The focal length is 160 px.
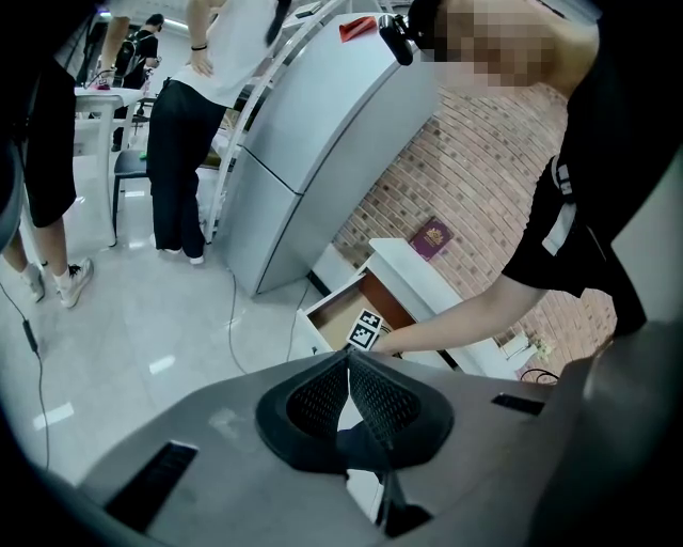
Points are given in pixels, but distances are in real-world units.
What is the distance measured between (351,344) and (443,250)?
785mm

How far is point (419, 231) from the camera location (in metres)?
0.874

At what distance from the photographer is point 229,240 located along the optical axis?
82.2cm

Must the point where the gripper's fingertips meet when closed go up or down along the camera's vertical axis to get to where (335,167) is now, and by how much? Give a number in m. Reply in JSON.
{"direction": "up", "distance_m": 0.470}

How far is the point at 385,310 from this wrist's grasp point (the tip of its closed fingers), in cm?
52.6

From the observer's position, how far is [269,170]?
56.2 centimetres

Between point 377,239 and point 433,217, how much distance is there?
55.6 centimetres

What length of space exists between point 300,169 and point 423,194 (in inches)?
28.08

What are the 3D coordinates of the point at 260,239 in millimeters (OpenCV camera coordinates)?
(-382, -151, 680)

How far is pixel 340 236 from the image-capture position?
1154 mm

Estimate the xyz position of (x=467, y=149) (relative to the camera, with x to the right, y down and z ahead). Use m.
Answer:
(0.703, -0.709, 0.650)

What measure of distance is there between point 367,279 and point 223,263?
3.011 feet

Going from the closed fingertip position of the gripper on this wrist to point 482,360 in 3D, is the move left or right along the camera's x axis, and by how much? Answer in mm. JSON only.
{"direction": "right", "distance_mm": 464}

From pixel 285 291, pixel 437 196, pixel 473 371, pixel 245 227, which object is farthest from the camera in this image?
pixel 285 291

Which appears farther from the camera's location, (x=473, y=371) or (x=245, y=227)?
(x=245, y=227)

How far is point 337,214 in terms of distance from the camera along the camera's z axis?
0.888m

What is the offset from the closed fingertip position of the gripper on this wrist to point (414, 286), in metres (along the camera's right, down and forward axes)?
(0.190, -0.014, 0.326)

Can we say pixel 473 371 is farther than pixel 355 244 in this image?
No

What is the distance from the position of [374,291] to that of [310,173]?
487mm

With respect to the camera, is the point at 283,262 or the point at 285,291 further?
the point at 285,291

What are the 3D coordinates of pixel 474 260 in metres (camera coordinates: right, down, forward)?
(0.748, -0.074, 0.787)

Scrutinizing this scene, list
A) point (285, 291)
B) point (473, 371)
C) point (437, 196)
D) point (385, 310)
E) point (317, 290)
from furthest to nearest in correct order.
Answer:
point (317, 290), point (285, 291), point (437, 196), point (385, 310), point (473, 371)

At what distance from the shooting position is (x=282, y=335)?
2.823 ft

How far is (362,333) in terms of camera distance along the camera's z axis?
38.6 centimetres

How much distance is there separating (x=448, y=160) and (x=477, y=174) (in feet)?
0.598

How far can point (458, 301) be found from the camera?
769 millimetres

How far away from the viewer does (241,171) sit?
64.5 centimetres
